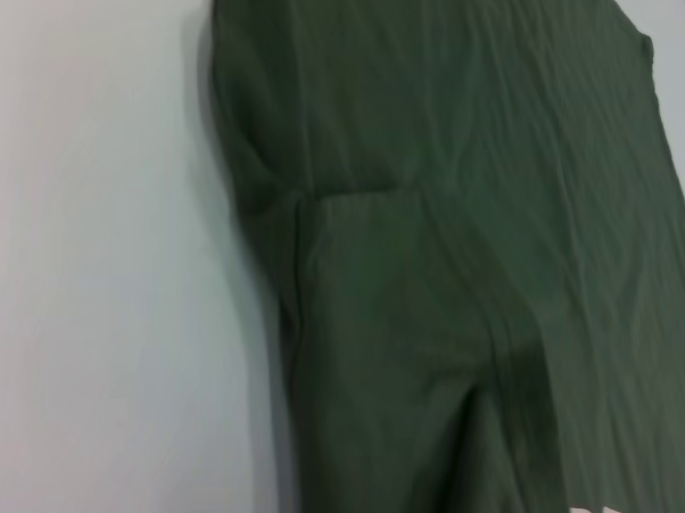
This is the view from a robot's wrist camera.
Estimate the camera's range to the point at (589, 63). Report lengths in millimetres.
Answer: 501mm.
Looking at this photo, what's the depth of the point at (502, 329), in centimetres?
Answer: 27.9cm.
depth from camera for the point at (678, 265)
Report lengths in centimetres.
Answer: 52.0cm.
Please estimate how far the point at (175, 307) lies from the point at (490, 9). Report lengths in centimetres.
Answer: 28.6cm.
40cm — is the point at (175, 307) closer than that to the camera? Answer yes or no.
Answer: Yes.
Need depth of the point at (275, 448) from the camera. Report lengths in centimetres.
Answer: 17.9cm.
